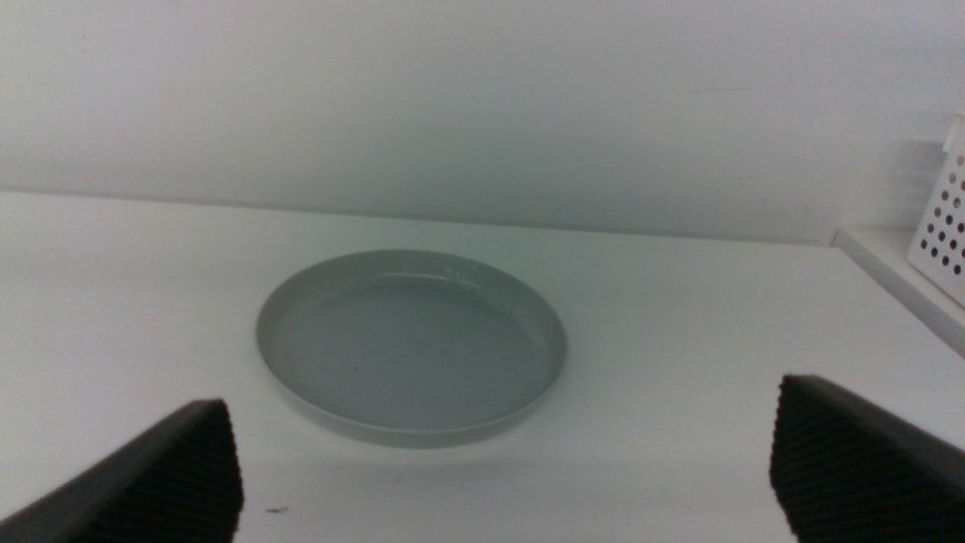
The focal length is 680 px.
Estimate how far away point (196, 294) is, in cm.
44.7
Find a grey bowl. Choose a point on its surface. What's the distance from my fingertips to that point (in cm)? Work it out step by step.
Where the fingertips would meet: pixel (514, 458), depth ≈ 11.9 cm
Grey bowl: pixel (410, 346), depth ≈ 43.0 cm
Ahead = object depth − fingertip depth = 43.0 − 11.9 = 31.1 cm
Right of the fingertips ≈ -4.6 cm
Down from the fingertips ≈ 1.3 cm
Straight-line distance = √(ahead² + right² + down²) = √(31.1² + (-4.6)² + 1.3²) = 31.5 cm
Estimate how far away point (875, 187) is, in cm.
67.3
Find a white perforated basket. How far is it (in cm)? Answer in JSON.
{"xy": [941, 211], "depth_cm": 56.1}
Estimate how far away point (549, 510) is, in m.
0.333
